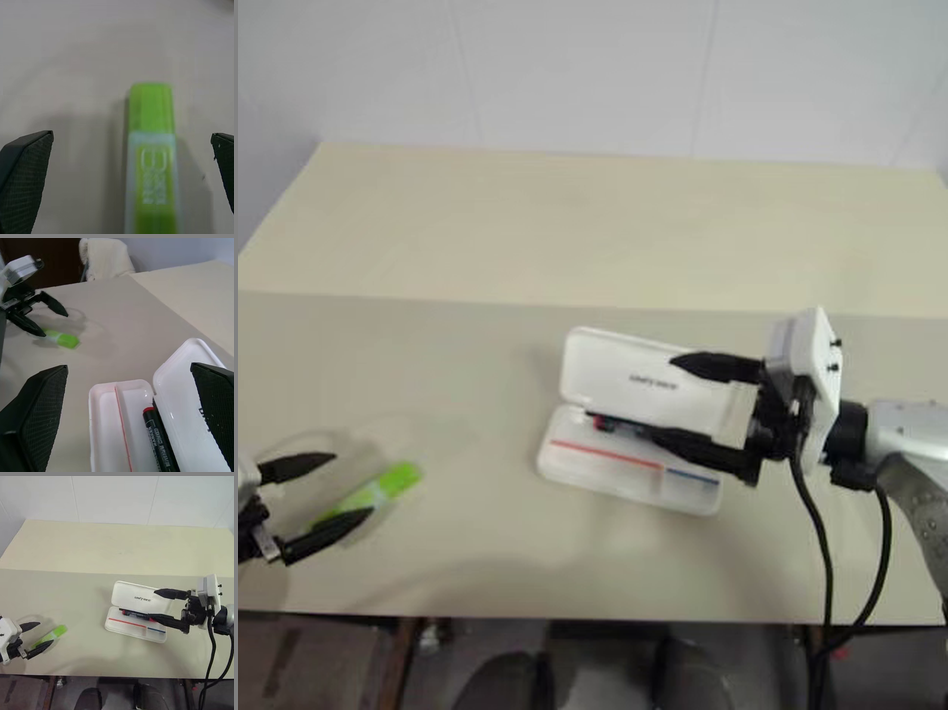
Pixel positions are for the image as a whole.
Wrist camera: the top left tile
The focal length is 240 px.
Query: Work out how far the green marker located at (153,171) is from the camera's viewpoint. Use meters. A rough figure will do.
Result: 0.11 meters
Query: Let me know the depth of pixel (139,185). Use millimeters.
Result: 104 millimeters
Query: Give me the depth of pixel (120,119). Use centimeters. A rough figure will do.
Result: 14 centimeters
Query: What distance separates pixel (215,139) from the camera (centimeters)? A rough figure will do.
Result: 10 centimeters
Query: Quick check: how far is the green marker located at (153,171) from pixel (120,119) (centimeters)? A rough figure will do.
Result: 5 centimeters
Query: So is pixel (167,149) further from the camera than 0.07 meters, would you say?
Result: yes
